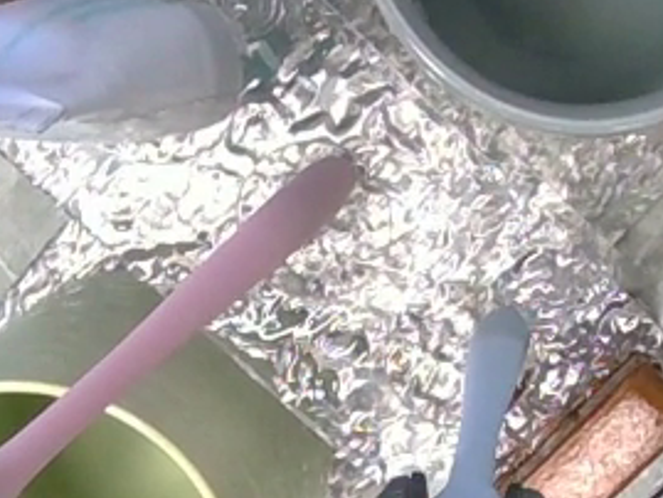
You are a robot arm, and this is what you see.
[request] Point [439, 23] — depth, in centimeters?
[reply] About 28.2 cm.
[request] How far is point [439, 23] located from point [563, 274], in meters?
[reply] About 0.081 m.
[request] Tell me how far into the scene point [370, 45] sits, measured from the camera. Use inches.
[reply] About 9.3 in.
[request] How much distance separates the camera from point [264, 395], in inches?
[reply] About 10.9 in.
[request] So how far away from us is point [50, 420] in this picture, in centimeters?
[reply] About 16.6 cm.
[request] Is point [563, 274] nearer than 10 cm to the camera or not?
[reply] No.
